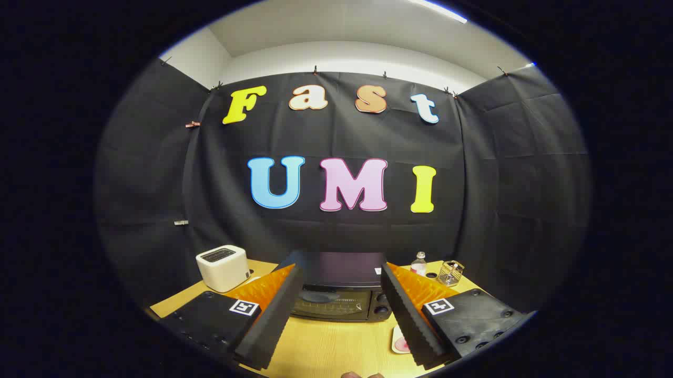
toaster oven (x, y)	(336,296)
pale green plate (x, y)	No pale green plate visible.
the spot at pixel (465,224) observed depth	0.90 metres.
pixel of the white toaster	(223,266)
